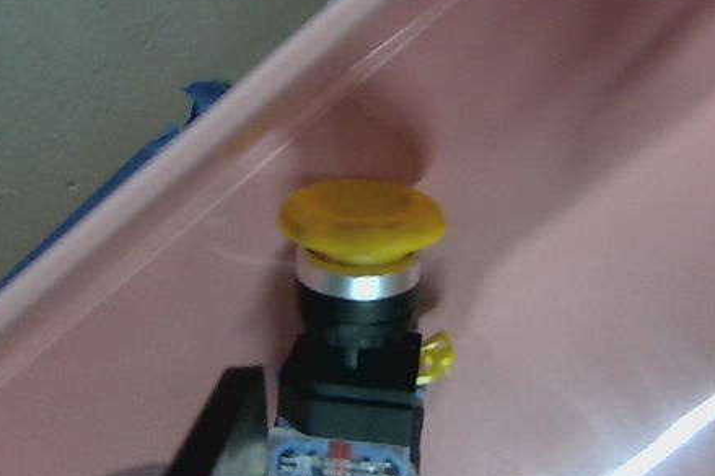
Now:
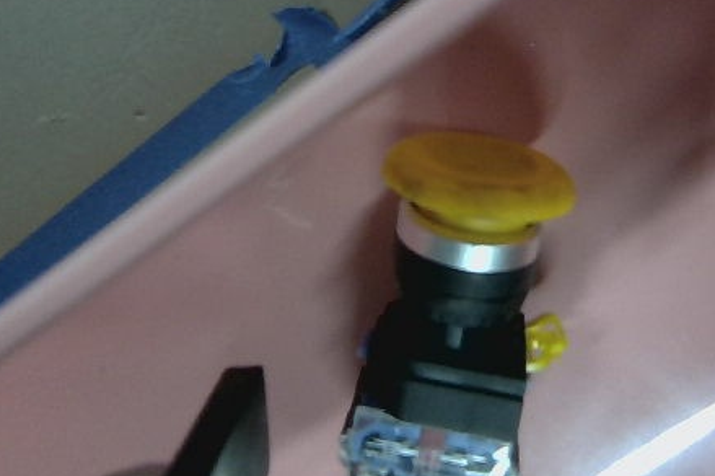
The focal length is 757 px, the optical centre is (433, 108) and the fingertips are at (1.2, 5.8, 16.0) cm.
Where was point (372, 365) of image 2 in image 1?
[282, 391]
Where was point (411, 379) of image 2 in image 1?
[315, 398]
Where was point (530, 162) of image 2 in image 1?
[405, 201]
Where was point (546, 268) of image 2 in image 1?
[438, 290]
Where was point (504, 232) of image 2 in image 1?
[385, 263]
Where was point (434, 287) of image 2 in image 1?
[328, 317]
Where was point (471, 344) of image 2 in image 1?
[365, 364]
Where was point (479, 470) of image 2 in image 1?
[384, 474]
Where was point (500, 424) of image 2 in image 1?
[397, 432]
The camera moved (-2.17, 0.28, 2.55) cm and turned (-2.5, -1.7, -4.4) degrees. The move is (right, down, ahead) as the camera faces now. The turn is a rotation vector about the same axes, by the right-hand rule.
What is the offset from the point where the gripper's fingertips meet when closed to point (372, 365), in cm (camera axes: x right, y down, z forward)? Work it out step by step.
In image 1: (282, 391)
Lens distortion: small
Without the rotation = (282, 391) rotated by (2.5, 1.7, 4.4) degrees = (288, 341)
Parallax in x = 288 - 372 = -84 px
Pixels from centre = 288 - 433 = -145 px
Depth = (focal length * move right - pixels from centre * move ahead) / parallax = (757 * (-2.17) - (-145) * 2.55) / (-84) = (-1642.69 - (-369.75)) / (-84) = -1272.94 / (-84) = 15.2 cm
Right of the camera = (x - centre x) * depth / focal length = (372 - 433) * 15.2 / 757 = -1.2 cm
Down from the camera = (y - centre y) * depth / focal length = (365 - 108) * 15.2 / 757 = 5.2 cm
From the fingertips = (right, down, depth) - fingertips = (-1.2, 5.2, 15.2) - (1.2, 5.8, 16.0) = (-2.4, -0.6, -0.8) cm
If I closed now, would that point be between the fingertips? maybe
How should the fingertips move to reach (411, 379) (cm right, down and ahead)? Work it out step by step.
In image 1: (315, 398)
Lens distortion: small
Without the rotation = (315, 398) rotated by (2.5, 1.7, 4.4) degrees = (319, 351)
Parallax in x = 319 - 411 = -92 px
Pixels from centre = 319 - 433 = -114 px
Depth = (focal length * move right - pixels from centre * move ahead) / parallax = (757 * (-2.17) - (-114) * 2.55) / (-92) = (-1642.69 - (-290.7)) / (-92) = -1351.99 / (-92) = 14.7 cm
Right of the camera = (x - centre x) * depth / focal length = (411 - 433) * 14.7 / 757 = -0.4 cm
Down from the camera = (y - centre y) * depth / focal length = (379 - 108) * 14.7 / 757 = 5.3 cm
From the fingertips = (right, down, depth) - fingertips = (-0.4, 5.3, 14.7) - (1.2, 5.8, 16.0) = (-1.6, -0.5, -1.3) cm
If I closed now, would that point be between the fingertips? yes
